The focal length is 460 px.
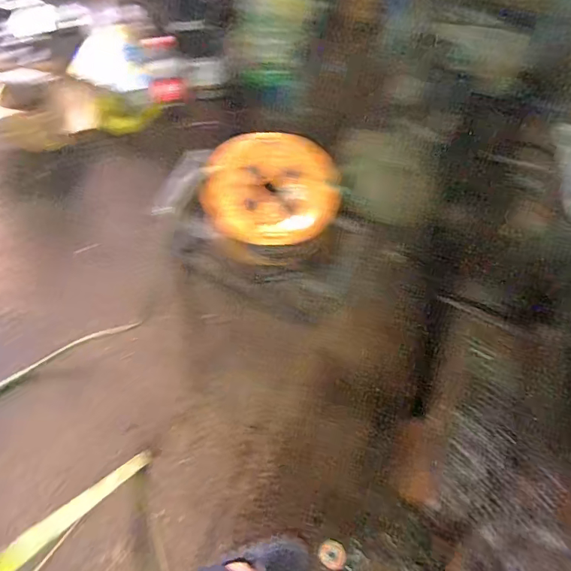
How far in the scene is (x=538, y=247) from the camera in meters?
1.090

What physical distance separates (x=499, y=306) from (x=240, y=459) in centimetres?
86.6

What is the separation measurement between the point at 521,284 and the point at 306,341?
0.647 meters

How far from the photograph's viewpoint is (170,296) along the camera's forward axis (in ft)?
4.952

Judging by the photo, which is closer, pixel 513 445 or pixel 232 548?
pixel 513 445

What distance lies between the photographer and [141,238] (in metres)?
1.528

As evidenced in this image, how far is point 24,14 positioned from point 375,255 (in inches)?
59.42

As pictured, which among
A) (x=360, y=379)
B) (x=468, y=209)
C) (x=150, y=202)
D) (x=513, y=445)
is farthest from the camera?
(x=150, y=202)

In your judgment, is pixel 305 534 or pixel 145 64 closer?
pixel 305 534

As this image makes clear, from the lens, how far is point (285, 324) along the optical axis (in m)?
1.495

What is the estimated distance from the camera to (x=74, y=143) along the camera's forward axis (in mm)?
1564

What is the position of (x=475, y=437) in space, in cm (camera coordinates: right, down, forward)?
(45.8, 36.7, 110.3)

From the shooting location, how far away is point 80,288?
152.4 cm

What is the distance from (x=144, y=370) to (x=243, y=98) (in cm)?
99.8

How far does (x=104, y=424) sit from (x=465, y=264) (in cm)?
117.0

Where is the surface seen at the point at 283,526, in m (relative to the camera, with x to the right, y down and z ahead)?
(-0.005, 0.712, 1.346)

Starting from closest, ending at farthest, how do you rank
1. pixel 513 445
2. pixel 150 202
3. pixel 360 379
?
pixel 513 445 → pixel 360 379 → pixel 150 202

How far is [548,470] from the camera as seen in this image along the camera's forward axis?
94.0cm

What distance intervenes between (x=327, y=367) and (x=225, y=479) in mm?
462

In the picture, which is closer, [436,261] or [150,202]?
[436,261]

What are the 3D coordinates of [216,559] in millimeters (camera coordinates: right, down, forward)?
(-197, 783, 1300)

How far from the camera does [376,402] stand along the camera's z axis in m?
1.395

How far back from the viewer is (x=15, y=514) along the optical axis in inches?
50.81
